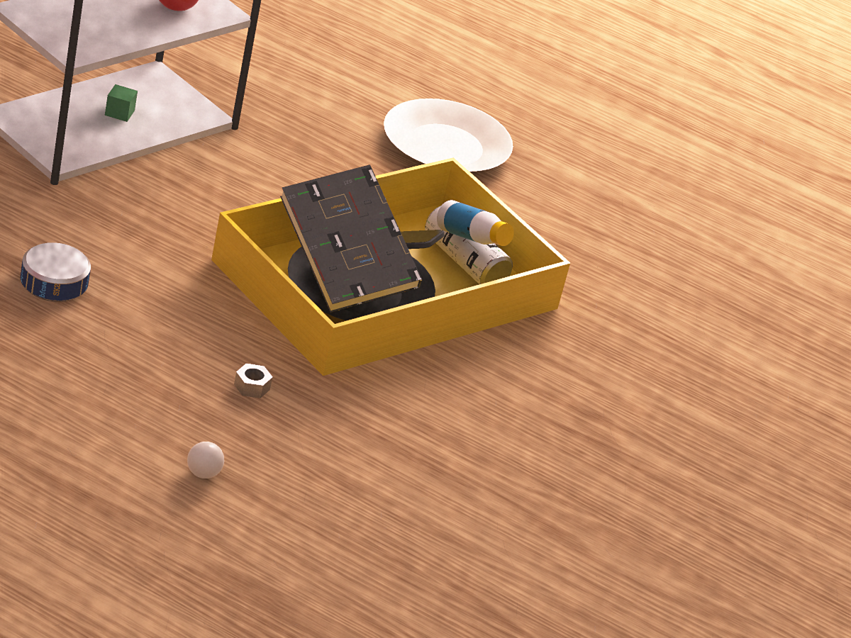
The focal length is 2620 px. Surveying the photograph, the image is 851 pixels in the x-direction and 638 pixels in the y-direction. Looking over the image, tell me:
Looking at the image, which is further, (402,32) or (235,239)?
(402,32)

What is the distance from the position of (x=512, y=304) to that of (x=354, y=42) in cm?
69.3

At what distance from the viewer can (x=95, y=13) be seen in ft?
11.429

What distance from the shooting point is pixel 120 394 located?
3128 millimetres

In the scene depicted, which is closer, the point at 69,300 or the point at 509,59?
the point at 69,300

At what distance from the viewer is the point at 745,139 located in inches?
153.72

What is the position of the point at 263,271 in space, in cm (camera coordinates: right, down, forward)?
(-20.4, -6.0, 329.2)

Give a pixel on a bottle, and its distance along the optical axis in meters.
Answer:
(474, 224), 3.383 meters

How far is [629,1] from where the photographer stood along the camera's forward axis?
13.726 feet

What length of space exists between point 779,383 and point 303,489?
0.713m

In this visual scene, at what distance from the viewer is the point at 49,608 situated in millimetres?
2811

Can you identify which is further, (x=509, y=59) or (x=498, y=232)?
(x=509, y=59)

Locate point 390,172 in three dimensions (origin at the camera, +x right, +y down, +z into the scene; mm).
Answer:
(-47, -196, 3499)

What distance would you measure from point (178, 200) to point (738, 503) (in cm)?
85.8

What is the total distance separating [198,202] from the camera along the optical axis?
3.488 m

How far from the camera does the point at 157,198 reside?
347.6 cm

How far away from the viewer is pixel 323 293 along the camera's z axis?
3.285 m

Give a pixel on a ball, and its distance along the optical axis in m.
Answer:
(206,459), 3.006 m

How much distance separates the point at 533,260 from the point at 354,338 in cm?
34.1
